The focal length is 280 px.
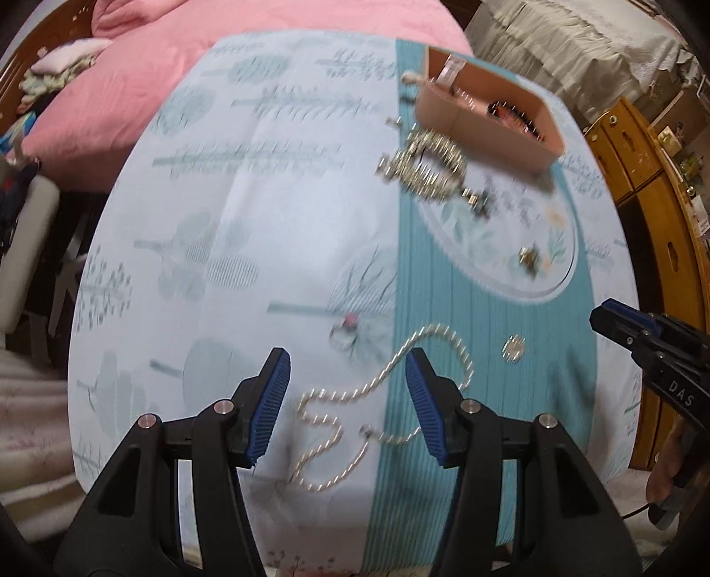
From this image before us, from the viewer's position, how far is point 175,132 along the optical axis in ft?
0.697

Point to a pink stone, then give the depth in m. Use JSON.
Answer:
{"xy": [345, 331], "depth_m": 0.181}

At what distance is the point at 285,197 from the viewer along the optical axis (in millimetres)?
203

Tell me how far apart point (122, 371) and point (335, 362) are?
6.78 inches

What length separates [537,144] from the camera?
204mm

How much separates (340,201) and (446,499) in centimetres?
24.7

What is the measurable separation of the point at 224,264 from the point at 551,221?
1.027 feet

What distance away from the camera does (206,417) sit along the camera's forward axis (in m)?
0.069

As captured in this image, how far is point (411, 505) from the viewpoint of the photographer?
0.497 ft

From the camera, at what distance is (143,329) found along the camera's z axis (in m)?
0.163

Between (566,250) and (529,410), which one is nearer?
(529,410)

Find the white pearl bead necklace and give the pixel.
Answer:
[356, 409]

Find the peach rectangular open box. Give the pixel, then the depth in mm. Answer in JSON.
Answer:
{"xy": [486, 136], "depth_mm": 221}

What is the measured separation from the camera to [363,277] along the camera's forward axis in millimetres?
192

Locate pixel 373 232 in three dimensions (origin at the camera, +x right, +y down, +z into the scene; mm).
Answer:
(14, -42, 203)

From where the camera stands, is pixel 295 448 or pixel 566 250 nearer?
pixel 295 448

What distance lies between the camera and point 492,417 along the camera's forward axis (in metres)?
0.071

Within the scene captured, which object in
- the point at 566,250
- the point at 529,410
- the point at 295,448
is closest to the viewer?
the point at 295,448

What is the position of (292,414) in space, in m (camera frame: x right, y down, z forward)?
(-0.040, 0.083, 0.163)

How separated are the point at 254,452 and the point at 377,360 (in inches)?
4.73
